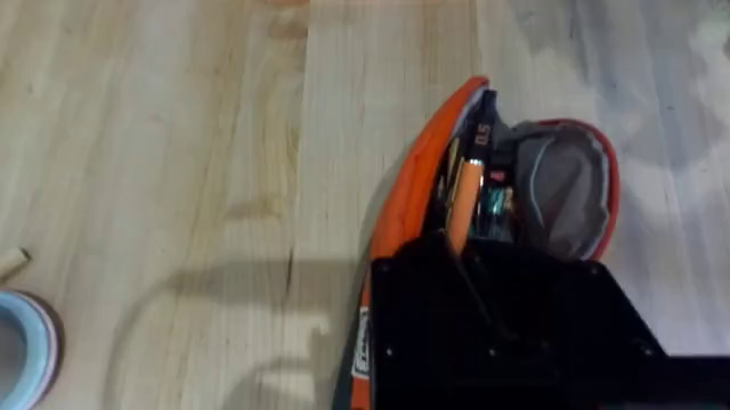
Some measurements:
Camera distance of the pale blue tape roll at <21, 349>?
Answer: Around 231 mm.
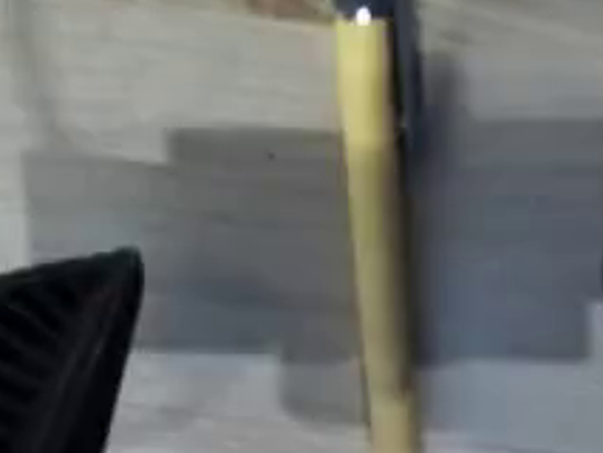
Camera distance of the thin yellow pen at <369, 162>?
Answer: Around 199 mm.
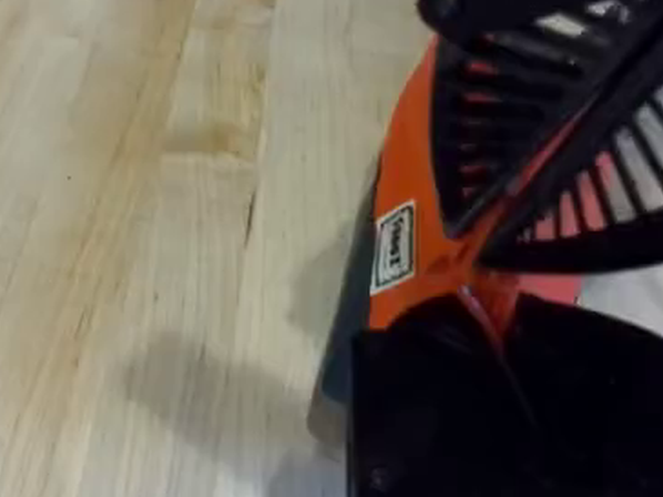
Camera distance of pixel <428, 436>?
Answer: Around 134 mm.
